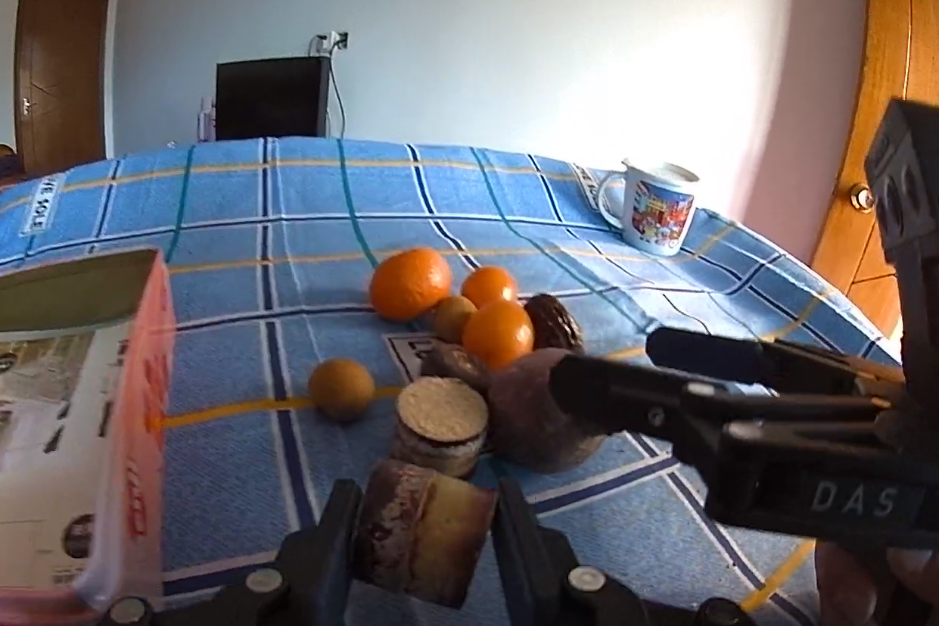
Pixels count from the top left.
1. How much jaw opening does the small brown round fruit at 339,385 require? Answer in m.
~0.026 m
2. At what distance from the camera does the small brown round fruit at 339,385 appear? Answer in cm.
~18.4 cm
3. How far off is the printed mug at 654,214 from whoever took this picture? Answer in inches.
~17.3 in
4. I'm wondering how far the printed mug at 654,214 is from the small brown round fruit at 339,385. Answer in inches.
~16.7 in
